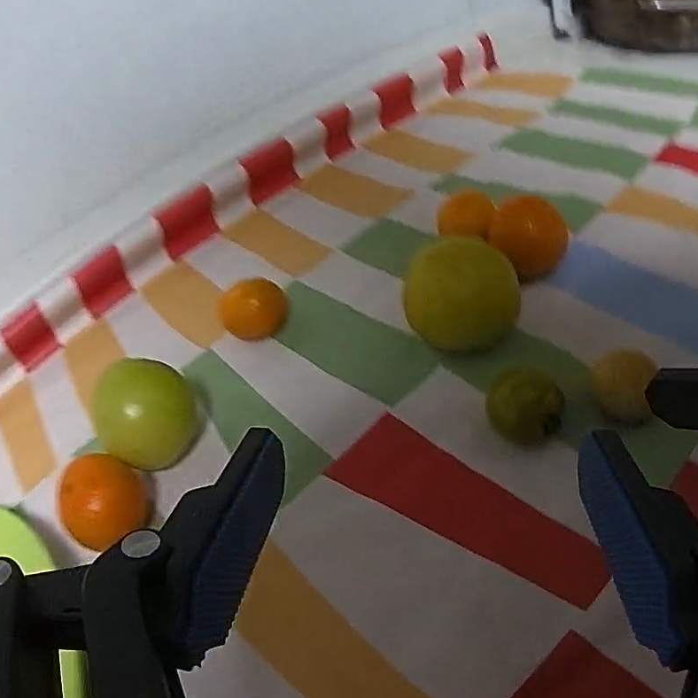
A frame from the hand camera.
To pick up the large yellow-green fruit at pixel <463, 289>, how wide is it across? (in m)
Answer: 0.048
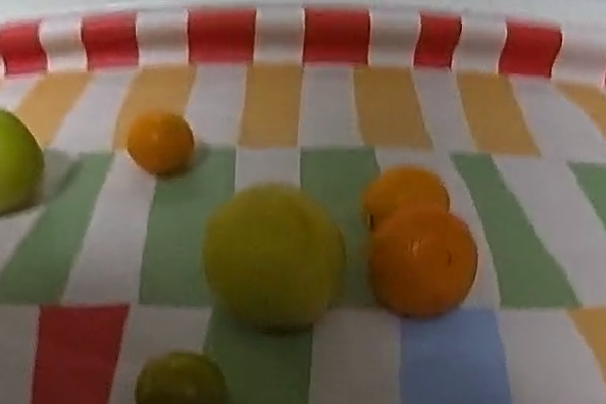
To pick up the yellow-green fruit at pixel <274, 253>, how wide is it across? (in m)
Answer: 0.050
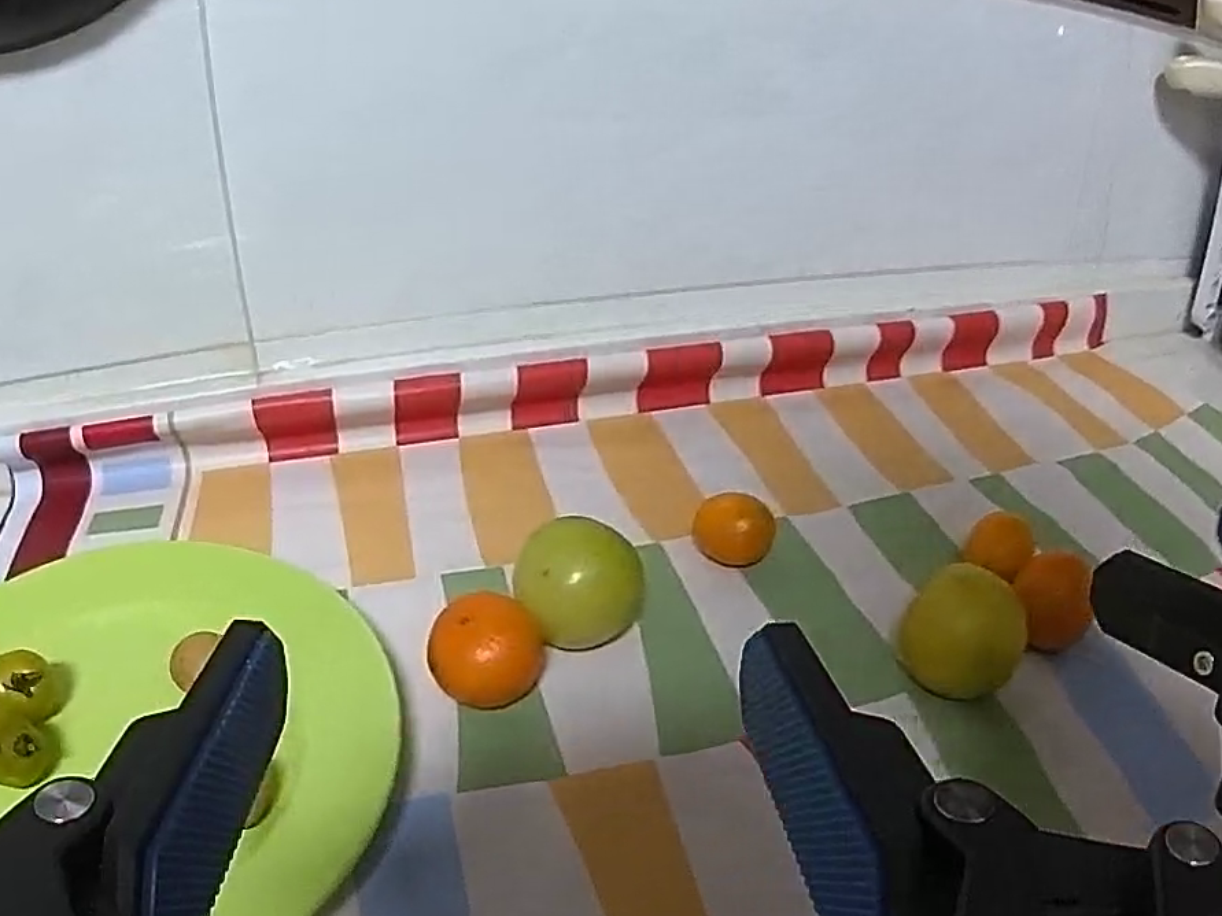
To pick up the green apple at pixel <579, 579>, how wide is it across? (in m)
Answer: 0.044
